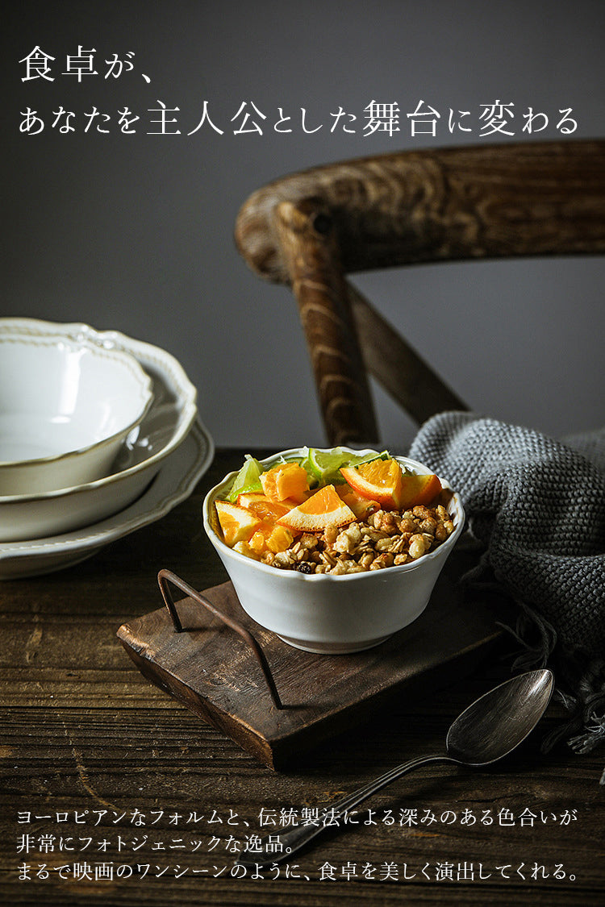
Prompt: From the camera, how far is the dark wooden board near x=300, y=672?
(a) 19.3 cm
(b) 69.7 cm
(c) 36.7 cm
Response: (b) 69.7 cm

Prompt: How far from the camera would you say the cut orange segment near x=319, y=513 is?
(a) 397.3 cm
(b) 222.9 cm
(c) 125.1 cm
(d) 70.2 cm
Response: (d) 70.2 cm

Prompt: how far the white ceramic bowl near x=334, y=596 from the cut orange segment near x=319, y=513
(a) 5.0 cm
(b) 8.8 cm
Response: (a) 5.0 cm

